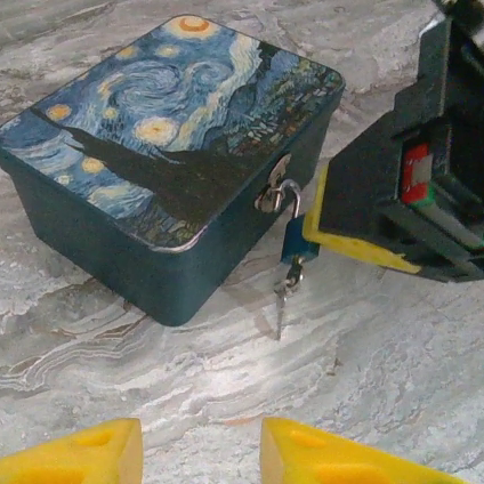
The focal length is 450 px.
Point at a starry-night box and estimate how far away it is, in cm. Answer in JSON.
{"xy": [167, 148], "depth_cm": 22.7}
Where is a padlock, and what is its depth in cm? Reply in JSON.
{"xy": [293, 238], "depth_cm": 24.5}
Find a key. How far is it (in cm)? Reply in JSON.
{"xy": [283, 299], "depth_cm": 26.4}
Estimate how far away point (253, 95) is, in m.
0.254
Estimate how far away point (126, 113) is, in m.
0.242
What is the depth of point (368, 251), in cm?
19.5
